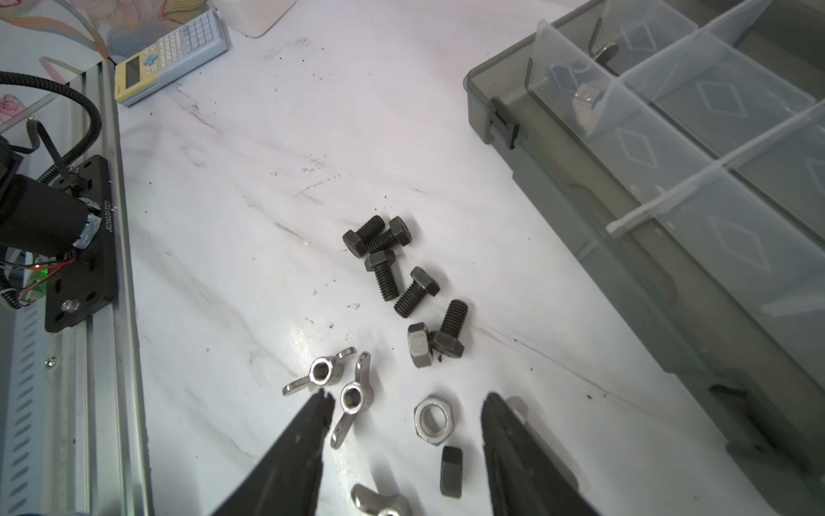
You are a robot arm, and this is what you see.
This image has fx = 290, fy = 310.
### If a tape measure were stretched from the silver bolt @ (70, 305) to the black hex nut @ (451, 454), which way would it unroll in the image, right or left?
right

### Would it be a mistake to say the black hex nut @ (451, 454) is farther from the camera than the silver bolt @ (70, 305)?
yes

### Looking at this photo directly, which side of the picture is the silver bolt @ (70, 305) on, right or left?
left

### A caption banner slides in from one edge of the photo. From which edge, top or bottom, must it come to cover the silver bolt @ (70, 305) before the black hex nut @ (451, 454)?
top

